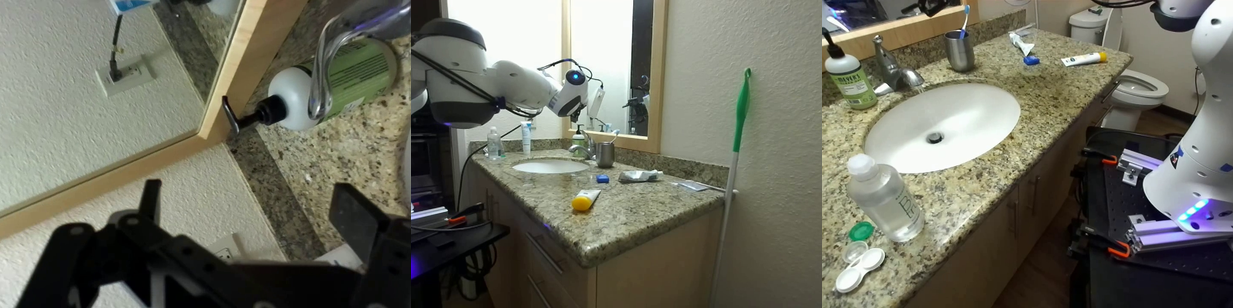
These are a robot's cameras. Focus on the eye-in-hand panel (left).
Operator: What is the range offset of the point at (64,124) behind the handle at pixel (320,101)? A rough figure will do.
Robot: Roughly 422 millimetres.
Operator: Let me know the depth of the point at (151,212). A rough figure will do.
Robot: 124 millimetres from the camera.
Operator: Quick one: depth of the point at (217,58)? A rough figure will do.
Robot: That's 721 millimetres.
